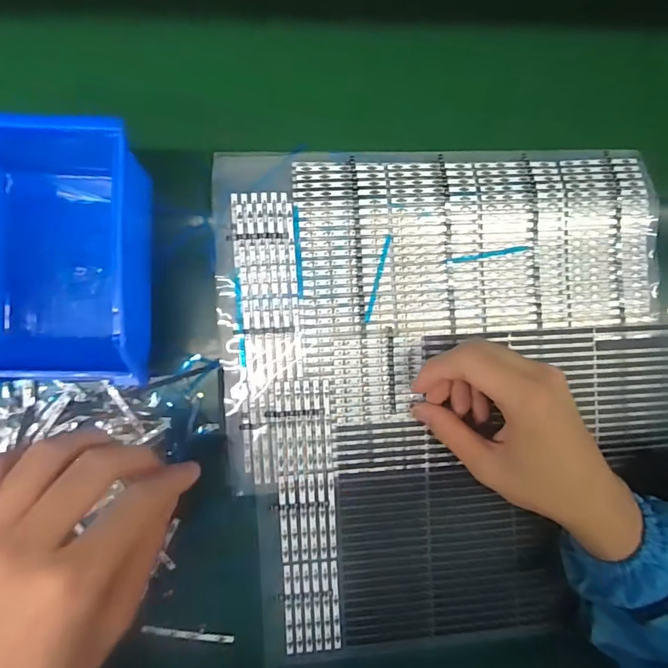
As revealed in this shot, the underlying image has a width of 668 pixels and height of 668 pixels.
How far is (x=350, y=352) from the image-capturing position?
1.024 ft

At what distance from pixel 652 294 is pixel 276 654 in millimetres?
366

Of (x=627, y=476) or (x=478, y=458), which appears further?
(x=627, y=476)

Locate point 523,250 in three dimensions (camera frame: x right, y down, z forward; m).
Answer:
(0.134, -0.059, 0.318)

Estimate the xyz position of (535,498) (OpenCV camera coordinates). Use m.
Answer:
(0.121, 0.099, 0.271)

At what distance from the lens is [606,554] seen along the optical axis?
0.27 m

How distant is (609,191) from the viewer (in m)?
0.32

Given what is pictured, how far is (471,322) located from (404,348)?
0.168 ft

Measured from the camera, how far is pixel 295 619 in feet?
1.04

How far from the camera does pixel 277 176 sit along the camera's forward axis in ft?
1.03

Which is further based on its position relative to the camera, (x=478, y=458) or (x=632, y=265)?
(x=632, y=265)

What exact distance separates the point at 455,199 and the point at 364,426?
168 mm

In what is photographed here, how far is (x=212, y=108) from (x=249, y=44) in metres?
0.05

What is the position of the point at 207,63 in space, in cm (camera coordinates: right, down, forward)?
(-9.0, -19.3, 33.2)

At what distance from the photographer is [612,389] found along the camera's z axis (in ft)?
1.07

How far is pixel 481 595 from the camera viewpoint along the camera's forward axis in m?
0.33

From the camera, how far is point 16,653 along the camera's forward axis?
0.18m

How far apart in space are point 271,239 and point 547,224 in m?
0.19

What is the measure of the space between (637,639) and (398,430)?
199 millimetres

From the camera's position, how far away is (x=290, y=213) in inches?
12.13

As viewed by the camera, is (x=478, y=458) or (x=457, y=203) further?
(x=457, y=203)
